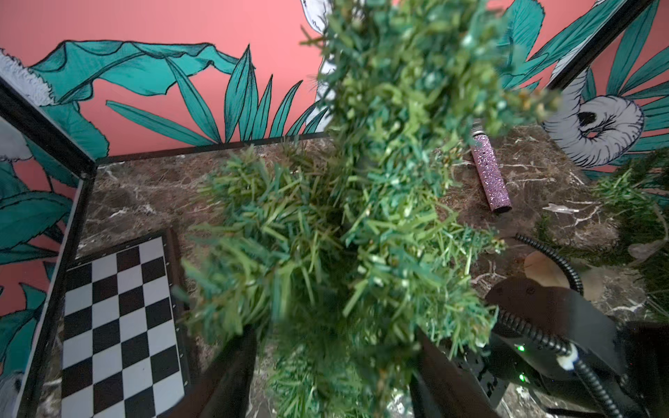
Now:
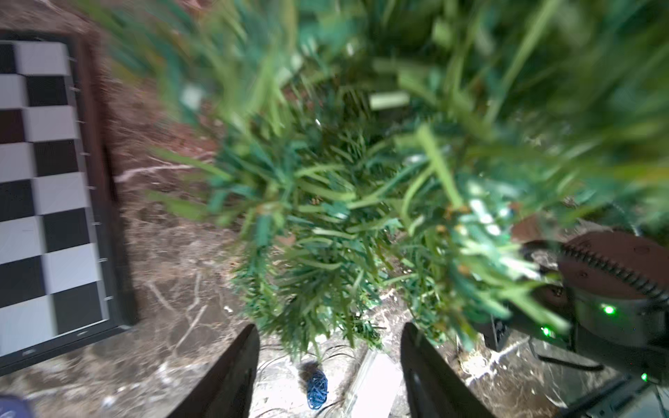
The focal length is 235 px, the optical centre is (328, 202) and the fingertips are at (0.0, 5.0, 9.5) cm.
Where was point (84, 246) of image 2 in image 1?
[175, 374]
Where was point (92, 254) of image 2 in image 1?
[180, 379]
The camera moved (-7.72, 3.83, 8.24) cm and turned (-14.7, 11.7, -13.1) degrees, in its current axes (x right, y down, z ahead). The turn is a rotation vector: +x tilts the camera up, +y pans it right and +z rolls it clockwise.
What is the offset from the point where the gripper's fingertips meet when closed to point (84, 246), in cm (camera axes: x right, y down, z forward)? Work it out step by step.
Same point in image 1: (175, 374)
Lens distortion: small, but non-square pixels can throw off triangulation
Estimated depth ≈ 20.5 cm
Right of the camera ≈ -21.4 cm
Down from the camera ≈ 3.6 cm
From the fingertips = (right, down, depth) − fingertips = (-21.4, 3.6, 20.5) − (0.0, 5.0, 9.5) = (-21.4, -1.4, 11.0) cm
Between the fingers? no
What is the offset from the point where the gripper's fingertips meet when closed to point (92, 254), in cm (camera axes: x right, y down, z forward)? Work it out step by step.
Same point in image 1: (180, 379)
Lens distortion: small, but non-square pixels can throw off triangulation
Estimated depth ≈ 20.6 cm
Right of the camera ≈ -20.8 cm
Down from the camera ≈ 4.3 cm
From the fingertips = (right, down, depth) − fingertips = (-20.8, 4.3, 20.6) − (0.0, 5.0, 9.5) = (-20.8, -0.7, 11.1) cm
Between the fingers? no
